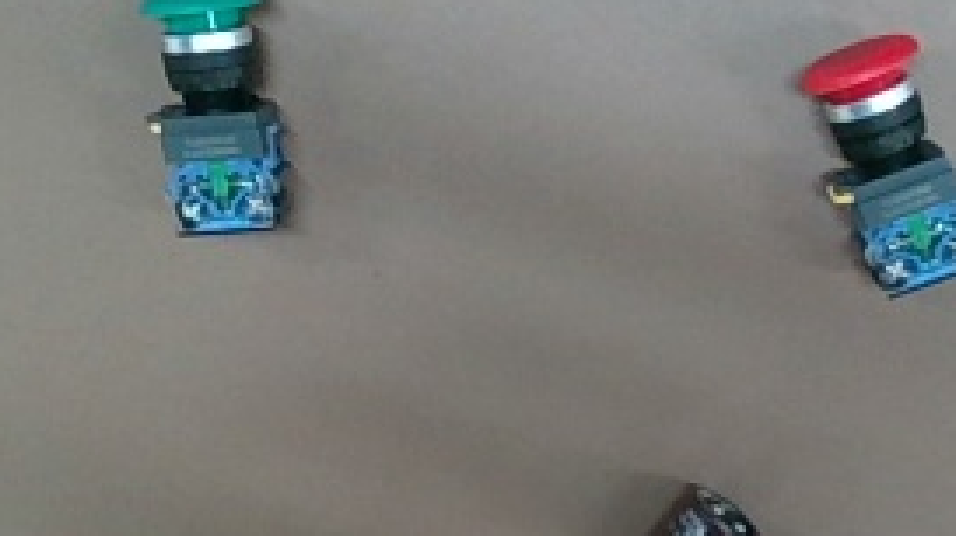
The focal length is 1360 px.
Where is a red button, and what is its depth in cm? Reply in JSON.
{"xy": [866, 68], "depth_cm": 41.5}
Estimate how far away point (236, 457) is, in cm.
49.7
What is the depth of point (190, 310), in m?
0.483
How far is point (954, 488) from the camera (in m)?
0.483
